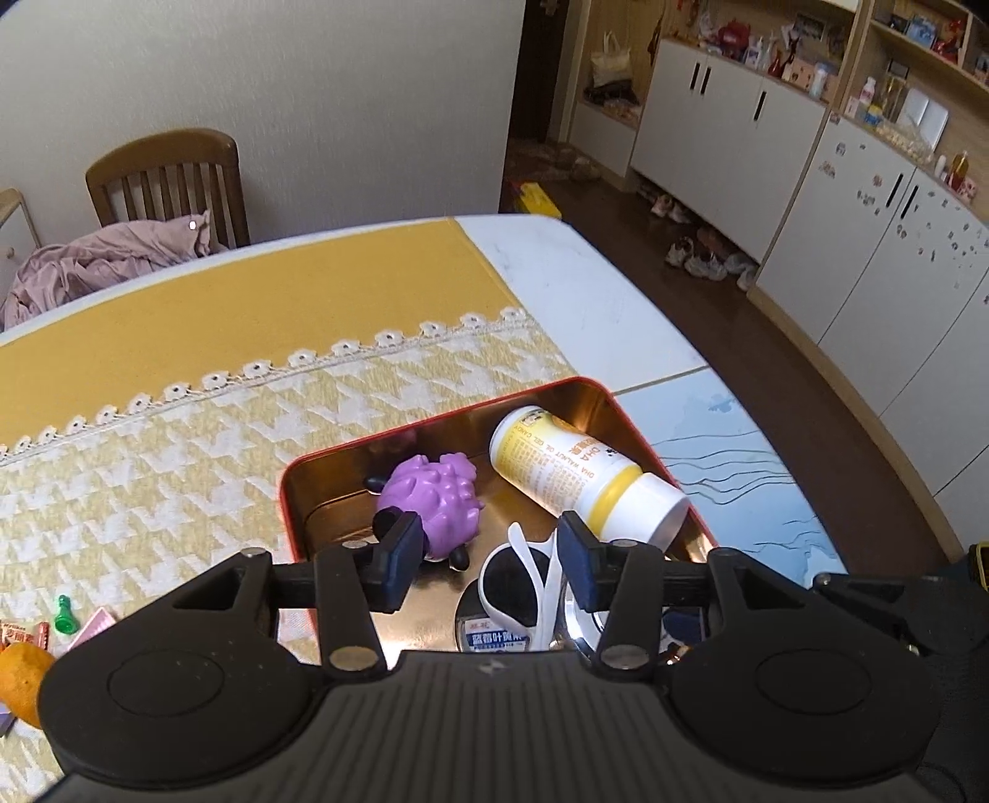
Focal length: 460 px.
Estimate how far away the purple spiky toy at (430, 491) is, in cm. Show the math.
True size ≈ 5.1 cm
Endpoints: (401, 463), (476, 535)
Apparent size = √((476 − 401)² + (535 − 463)²) = 104 px
Distance = focal length × true size ÷ apparent size = 460 × 5.1 ÷ 104 = 22.6 cm
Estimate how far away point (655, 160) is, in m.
2.048
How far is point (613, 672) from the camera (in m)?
0.057
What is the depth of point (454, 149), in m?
1.073
